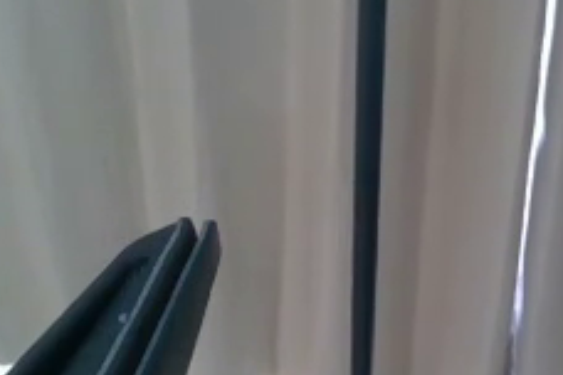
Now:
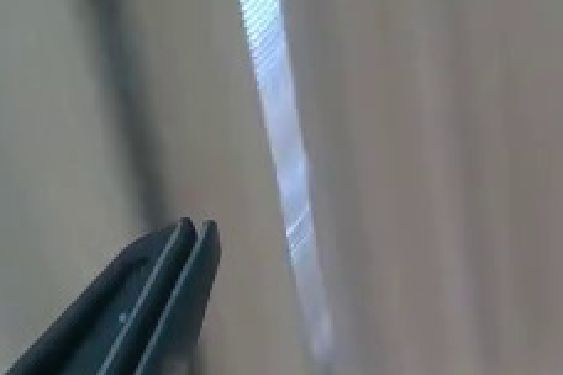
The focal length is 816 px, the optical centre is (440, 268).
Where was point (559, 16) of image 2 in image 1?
out of view
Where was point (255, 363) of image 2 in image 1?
[443, 311]
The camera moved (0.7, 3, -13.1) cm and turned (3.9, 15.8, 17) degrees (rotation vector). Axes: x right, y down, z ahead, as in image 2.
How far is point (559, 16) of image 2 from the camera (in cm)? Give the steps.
In image 1: out of view, so can't triangulate
Depth ≈ 101.5 cm
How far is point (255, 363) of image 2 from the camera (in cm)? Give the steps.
In image 1: (443, 311)
Lens distortion: small
Corrected for the turn = (443, 311) rotated by (-3.9, -15.8, -17) degrees = (237, 400)
Disparity in y = 400 - 363 = 37 px
Pixels from centre = 400 - 268 = 132 px
Depth = (focal length · move down - pixels from centre · move ahead) / disparity = (816 · 3 - 132 · (-13.1)) / 37 = (2448 - (-1729.2)) / 37 = 4177.2 / 37 = 112.9 cm
